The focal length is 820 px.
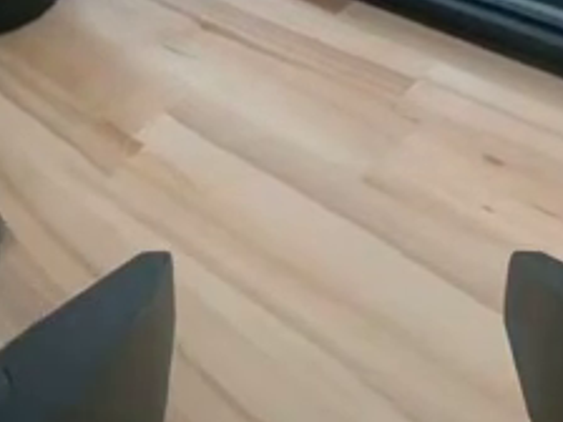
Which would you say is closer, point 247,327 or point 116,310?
point 116,310

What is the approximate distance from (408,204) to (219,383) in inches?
4.54

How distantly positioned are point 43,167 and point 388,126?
0.186 m

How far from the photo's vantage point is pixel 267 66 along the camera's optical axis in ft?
1.502

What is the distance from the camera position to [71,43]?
514mm

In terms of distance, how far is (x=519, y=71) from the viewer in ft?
1.353

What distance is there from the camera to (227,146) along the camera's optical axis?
0.421 m

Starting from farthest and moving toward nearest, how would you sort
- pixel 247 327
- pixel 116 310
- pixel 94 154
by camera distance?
pixel 94 154 > pixel 247 327 > pixel 116 310

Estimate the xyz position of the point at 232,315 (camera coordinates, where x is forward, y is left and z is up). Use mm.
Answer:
(351, 21, -44)

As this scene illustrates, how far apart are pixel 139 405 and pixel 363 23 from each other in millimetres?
405

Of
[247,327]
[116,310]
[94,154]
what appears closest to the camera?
[116,310]

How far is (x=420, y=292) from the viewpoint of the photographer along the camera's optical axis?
0.340 m

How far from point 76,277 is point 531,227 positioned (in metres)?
0.206

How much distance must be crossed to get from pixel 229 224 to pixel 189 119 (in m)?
0.083

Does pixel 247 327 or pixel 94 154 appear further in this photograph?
pixel 94 154

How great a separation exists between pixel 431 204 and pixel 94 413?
1.009ft

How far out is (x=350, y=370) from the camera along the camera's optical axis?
1.060ft

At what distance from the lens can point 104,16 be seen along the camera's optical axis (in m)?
0.527

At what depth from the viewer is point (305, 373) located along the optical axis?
1.070 feet

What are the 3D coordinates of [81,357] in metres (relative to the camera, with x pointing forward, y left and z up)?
(0.074, 0.018, -0.013)

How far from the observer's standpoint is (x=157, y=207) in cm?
40.4

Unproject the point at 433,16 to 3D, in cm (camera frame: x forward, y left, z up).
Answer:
(44.8, -8.5, 10.9)
